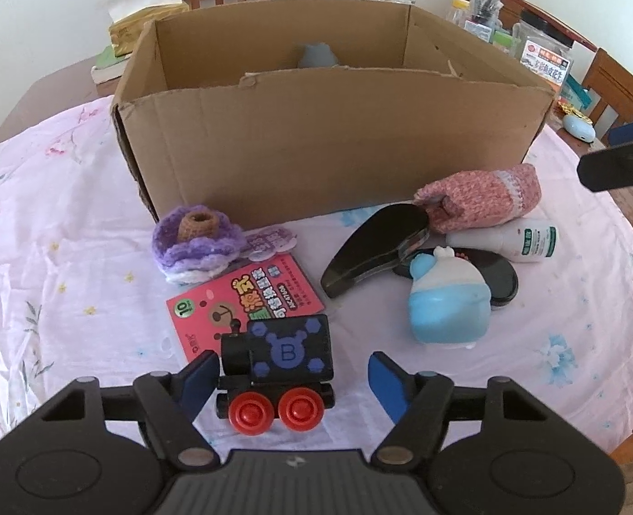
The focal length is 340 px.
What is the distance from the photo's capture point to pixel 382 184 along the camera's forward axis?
0.715ft

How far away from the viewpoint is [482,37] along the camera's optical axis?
0.458 meters

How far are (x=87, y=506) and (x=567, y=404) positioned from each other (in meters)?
0.238

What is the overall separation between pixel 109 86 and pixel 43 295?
0.352m

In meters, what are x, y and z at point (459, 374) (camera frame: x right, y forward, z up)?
(0.080, 0.168, -0.063)

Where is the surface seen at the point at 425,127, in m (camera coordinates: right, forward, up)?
(0.065, 0.184, 0.077)

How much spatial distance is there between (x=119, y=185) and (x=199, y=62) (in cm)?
15.8

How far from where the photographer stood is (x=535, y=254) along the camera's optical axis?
20.8 centimetres

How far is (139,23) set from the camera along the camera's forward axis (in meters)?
0.366

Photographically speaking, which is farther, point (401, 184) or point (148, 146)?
point (401, 184)

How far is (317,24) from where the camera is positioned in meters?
0.296

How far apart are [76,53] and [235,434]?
1.447 metres

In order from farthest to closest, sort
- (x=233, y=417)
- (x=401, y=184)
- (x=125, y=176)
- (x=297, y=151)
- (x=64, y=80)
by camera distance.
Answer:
(x=64, y=80) > (x=125, y=176) > (x=401, y=184) > (x=297, y=151) > (x=233, y=417)

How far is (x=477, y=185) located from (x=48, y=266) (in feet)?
0.953

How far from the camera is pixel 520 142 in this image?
0.717 feet

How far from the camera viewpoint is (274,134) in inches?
6.34

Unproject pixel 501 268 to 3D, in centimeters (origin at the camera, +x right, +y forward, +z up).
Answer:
(12.3, 20.0, -0.5)

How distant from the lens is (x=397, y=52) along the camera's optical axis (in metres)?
0.347

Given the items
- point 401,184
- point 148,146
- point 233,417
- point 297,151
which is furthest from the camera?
point 401,184

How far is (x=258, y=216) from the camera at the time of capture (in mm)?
209

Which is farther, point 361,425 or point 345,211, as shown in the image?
point 345,211

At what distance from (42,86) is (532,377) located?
0.797 m

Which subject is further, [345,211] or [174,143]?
[345,211]
